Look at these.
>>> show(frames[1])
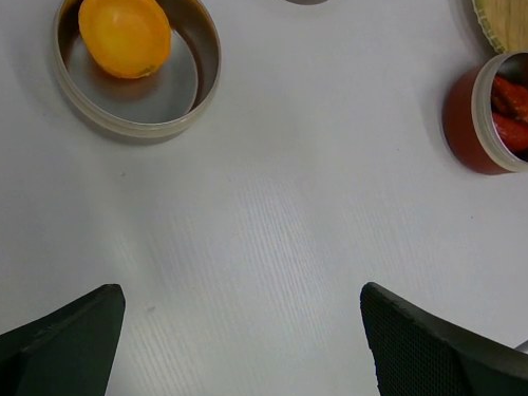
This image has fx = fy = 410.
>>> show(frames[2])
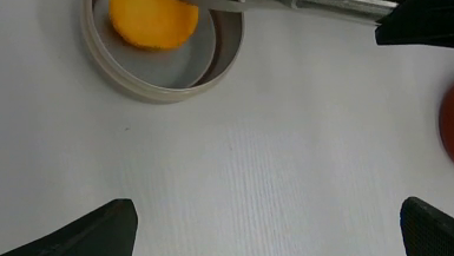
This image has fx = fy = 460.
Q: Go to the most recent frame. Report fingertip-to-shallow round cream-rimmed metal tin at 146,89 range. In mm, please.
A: 195 mm
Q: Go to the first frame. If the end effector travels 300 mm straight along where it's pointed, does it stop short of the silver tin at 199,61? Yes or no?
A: no
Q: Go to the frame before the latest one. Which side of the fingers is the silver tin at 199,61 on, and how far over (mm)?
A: left: 32 mm
